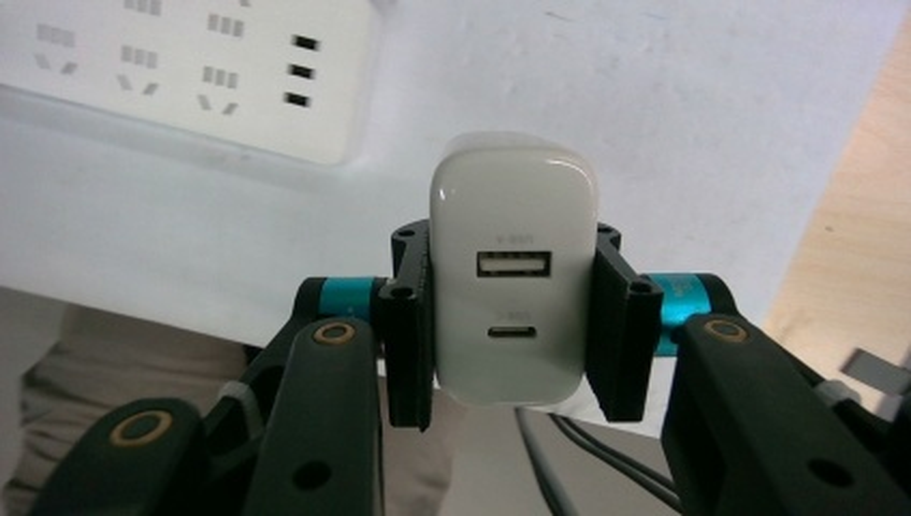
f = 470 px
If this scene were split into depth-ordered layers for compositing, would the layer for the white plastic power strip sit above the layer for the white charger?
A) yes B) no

B

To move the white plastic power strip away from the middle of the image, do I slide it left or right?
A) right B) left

B

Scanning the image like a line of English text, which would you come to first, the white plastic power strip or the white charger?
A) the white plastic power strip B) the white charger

A

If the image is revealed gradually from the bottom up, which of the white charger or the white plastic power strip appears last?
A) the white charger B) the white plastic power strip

B

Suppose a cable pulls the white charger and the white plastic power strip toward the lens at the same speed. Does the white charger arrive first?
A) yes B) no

A

